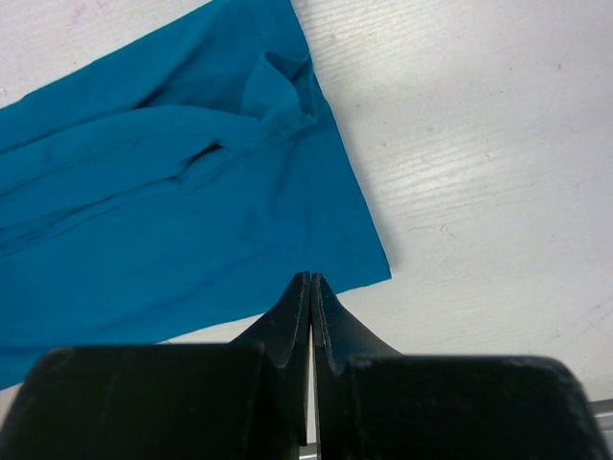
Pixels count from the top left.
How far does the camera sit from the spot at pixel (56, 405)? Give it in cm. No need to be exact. From where the picture was taken, the spot at pixel (56, 405) is about 3 cm away.
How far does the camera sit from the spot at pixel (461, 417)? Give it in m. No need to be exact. The distance between the lens and the spot at pixel (461, 417) is 0.03 m.
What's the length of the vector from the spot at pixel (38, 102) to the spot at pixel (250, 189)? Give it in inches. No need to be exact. The spot at pixel (38, 102) and the spot at pixel (250, 189) are 6 in apart.
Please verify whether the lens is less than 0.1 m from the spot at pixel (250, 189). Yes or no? No
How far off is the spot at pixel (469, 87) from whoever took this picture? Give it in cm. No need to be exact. The camera is separated from the spot at pixel (469, 87) by 21 cm.
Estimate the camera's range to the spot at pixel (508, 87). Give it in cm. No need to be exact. Measured from the camera, the spot at pixel (508, 87) is 21 cm away.
